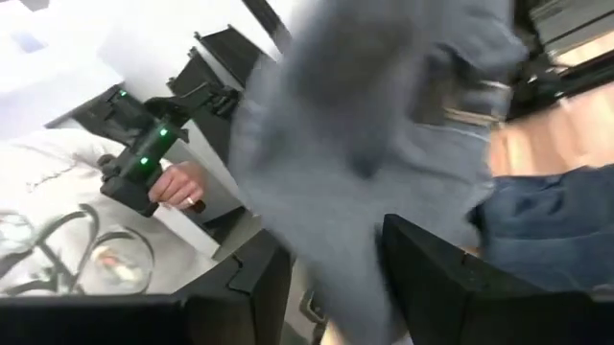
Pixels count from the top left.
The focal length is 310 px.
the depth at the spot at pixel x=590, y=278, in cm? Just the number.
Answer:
32
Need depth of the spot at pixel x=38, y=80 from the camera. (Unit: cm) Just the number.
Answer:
293
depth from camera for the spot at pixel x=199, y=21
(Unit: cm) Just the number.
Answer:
297
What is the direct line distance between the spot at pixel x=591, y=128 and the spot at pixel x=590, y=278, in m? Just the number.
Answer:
0.30
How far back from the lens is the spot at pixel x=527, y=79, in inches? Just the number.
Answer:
24
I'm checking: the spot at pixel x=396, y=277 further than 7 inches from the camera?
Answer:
no
